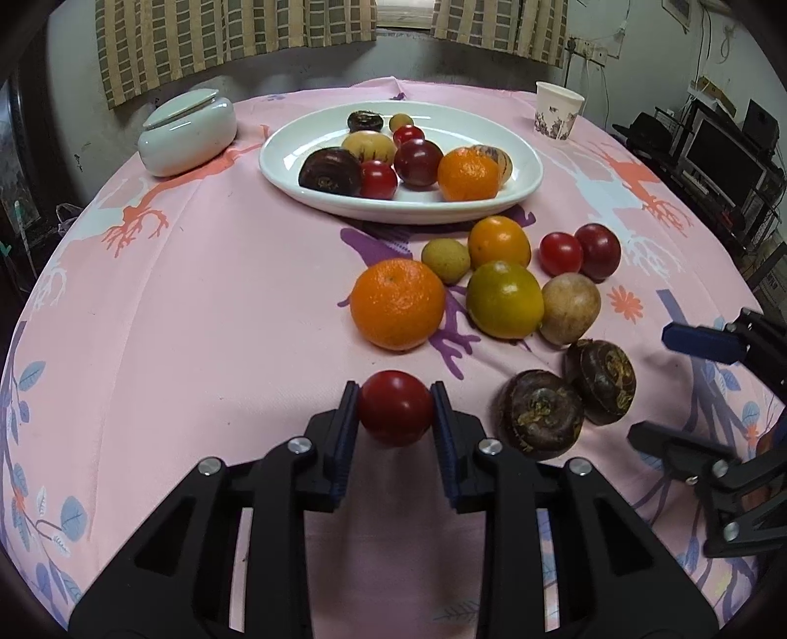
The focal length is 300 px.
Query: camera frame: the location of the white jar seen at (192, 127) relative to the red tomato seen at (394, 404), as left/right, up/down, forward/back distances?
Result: 22.8 centimeters to the left, then 24.1 centimeters up, then 13.4 centimeters forward
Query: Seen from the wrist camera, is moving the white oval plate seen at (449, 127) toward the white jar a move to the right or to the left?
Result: Left
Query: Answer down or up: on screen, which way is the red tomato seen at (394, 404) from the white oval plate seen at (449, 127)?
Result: Down
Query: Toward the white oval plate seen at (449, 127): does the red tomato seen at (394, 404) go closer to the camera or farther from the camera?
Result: Farther
